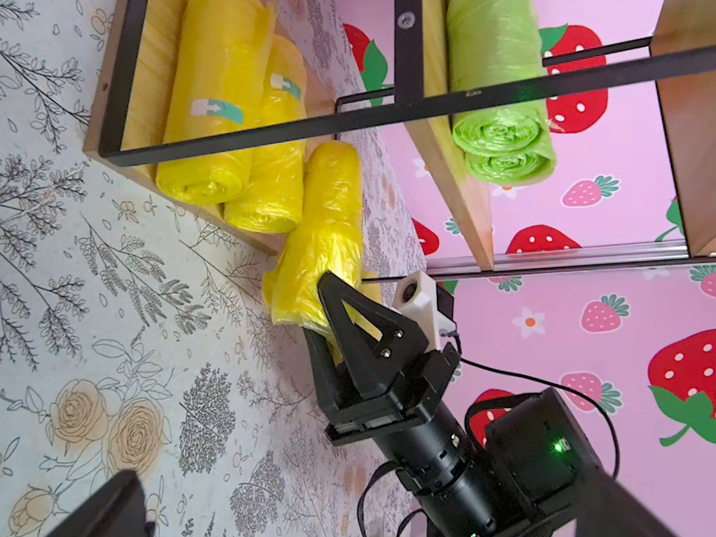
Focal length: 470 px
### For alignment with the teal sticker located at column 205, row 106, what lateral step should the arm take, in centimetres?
Something like 9.0 cm to the left.

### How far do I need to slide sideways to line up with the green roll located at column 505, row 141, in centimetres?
About 7.4 cm to the right, I think.

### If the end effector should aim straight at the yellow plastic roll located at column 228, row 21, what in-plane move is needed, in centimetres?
Just 8.5 cm to the left and 6.0 cm up.

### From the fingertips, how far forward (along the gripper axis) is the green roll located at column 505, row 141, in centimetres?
Approximately 18.3 cm.

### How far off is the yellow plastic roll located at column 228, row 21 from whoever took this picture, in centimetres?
Its depth is about 28.4 cm.

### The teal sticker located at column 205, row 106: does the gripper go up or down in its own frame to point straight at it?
In the gripper frame, the vertical direction toward the teal sticker located at column 205, row 106 is up.

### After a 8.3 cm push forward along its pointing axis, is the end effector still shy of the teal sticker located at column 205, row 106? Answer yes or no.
yes

